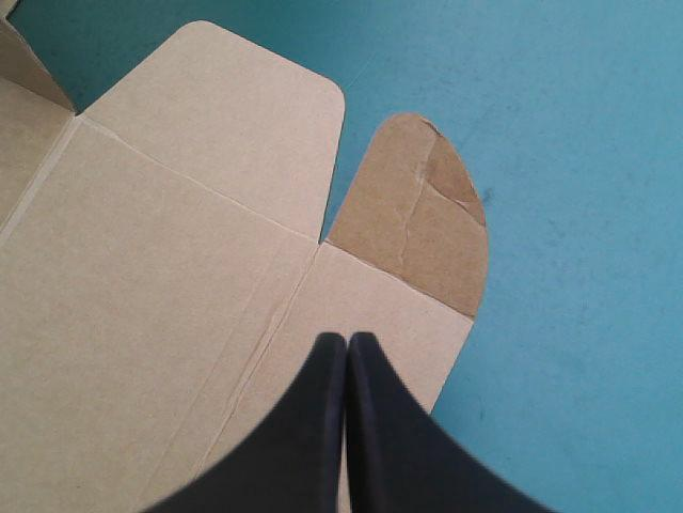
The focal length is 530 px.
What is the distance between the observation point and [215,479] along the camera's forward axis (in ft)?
0.215

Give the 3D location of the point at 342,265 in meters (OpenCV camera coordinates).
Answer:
(0.001, 0.020, 0.312)

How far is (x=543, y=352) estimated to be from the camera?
292 mm

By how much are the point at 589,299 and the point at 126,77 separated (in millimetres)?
321

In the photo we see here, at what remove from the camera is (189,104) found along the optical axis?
1.136 ft

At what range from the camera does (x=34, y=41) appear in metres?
0.371

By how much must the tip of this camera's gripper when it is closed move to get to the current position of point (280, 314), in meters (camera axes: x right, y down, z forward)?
(-0.037, 0.016, 0.186)

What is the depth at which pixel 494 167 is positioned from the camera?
31.7cm

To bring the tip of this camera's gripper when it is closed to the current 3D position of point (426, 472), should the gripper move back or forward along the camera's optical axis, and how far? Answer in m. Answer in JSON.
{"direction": "back", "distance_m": 0.054}

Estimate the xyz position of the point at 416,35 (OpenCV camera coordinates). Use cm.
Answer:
(4.9, -12.6, 34.2)

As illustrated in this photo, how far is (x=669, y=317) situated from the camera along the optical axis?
11.39 inches

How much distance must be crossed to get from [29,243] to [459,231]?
0.264m

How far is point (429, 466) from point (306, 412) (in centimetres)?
2.2

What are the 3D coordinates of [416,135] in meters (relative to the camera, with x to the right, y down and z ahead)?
(0.047, -0.060, 0.325)

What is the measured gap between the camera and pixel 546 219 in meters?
0.307

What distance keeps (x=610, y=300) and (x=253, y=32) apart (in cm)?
27.6

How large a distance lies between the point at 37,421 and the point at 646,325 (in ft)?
1.132

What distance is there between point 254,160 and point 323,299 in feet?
0.324

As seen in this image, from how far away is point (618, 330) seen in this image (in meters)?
0.290

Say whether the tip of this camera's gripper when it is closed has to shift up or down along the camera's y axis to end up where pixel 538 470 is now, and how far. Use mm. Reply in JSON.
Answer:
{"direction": "down", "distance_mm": 93}

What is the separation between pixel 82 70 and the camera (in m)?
0.361

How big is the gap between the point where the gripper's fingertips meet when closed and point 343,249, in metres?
0.193
